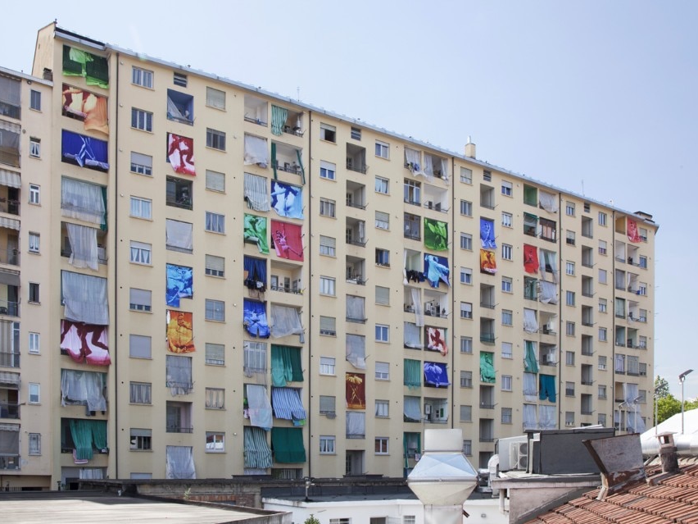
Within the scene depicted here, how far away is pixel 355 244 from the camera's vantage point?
220 ft

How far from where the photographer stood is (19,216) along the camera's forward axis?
52.3 metres

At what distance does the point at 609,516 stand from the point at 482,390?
196ft

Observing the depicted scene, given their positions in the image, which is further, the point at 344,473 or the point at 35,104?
the point at 344,473

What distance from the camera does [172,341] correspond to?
56.9 meters

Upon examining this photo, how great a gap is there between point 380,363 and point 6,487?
26832 millimetres

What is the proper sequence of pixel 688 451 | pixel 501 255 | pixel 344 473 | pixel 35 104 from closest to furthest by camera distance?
pixel 688 451 → pixel 35 104 → pixel 344 473 → pixel 501 255

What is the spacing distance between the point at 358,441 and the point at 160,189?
2150 centimetres

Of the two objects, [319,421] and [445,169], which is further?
[445,169]

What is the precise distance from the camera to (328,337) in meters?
64.3

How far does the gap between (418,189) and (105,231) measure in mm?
25833

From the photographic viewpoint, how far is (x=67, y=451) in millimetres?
51969

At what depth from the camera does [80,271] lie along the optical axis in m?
53.9

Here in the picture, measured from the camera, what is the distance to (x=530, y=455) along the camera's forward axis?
25359 millimetres

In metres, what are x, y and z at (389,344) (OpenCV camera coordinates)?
(2.86, 5.78, 67.81)

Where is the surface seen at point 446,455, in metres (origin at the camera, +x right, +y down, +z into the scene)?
(1.48, 2.92, 14.50)

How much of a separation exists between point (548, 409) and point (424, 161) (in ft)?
76.5

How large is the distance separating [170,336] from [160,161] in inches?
413

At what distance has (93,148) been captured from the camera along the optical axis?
182 feet

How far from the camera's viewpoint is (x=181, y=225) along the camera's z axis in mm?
58250

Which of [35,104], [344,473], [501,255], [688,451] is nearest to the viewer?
[688,451]

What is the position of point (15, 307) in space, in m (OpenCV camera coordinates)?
(-17.93, 2.46, 51.63)
